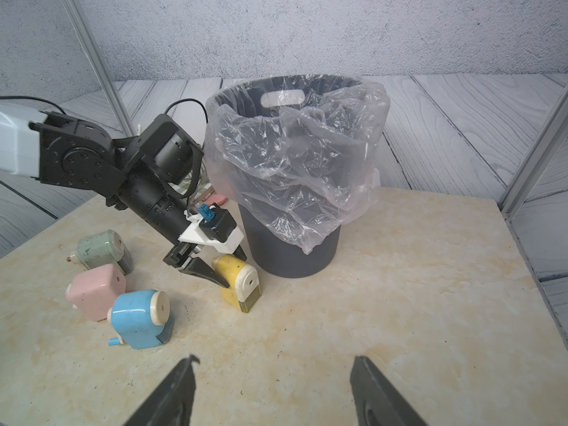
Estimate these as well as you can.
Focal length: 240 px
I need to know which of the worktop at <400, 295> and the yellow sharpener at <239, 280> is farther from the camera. worktop
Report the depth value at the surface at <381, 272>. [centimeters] 44.4
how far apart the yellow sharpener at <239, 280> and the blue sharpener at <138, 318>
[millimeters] 149
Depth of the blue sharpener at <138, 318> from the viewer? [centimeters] 32.6
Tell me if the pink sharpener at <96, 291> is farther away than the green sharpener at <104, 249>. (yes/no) No
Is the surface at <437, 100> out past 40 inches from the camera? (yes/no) No
